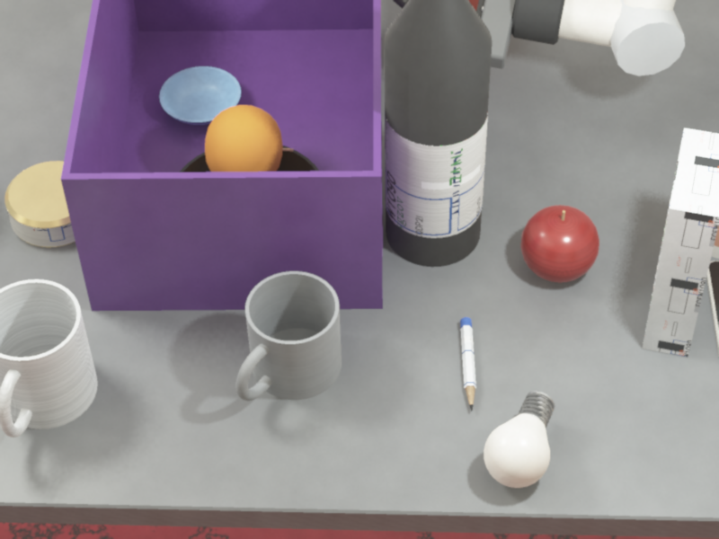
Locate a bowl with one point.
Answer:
(199, 94)

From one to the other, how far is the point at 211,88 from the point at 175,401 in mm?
379

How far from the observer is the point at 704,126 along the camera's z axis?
154.2cm

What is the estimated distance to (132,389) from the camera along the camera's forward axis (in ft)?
4.419

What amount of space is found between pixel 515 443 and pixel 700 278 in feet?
0.674

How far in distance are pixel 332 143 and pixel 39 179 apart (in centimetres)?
28.3

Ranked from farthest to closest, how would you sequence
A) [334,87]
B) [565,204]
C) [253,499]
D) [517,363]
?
[334,87] > [565,204] > [517,363] > [253,499]

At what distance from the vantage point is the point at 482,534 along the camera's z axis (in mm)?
1994

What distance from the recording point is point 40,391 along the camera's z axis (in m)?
1.282

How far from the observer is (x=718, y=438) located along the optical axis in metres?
1.303

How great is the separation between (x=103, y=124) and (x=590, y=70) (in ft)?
1.642

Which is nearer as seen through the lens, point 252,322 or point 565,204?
point 252,322

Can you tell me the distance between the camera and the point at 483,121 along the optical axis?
1.323 m

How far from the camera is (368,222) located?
4.305 ft

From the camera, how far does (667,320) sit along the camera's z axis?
1328mm

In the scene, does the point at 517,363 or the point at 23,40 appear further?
the point at 23,40

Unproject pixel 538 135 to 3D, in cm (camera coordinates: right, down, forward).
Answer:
(17.5, -13.1, 153.8)

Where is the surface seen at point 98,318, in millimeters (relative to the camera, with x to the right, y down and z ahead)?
(-232, 44, 1398)
